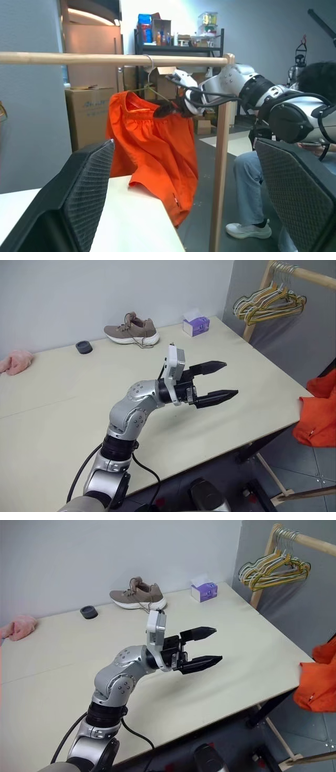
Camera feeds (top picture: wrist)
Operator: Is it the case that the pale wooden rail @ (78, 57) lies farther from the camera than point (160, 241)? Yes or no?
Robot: Yes
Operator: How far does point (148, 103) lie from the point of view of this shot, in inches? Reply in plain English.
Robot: Somewhere near 22.5 inches.
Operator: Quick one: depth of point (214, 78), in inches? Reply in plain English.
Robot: It's roughly 18.3 inches from the lens.
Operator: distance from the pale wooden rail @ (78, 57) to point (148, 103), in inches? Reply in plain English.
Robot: Roughly 8.0 inches.
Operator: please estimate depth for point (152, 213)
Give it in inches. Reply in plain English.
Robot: About 16.0 inches from the camera.
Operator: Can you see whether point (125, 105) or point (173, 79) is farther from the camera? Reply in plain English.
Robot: I'd go with point (125, 105).
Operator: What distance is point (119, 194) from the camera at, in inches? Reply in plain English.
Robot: About 18.4 inches.
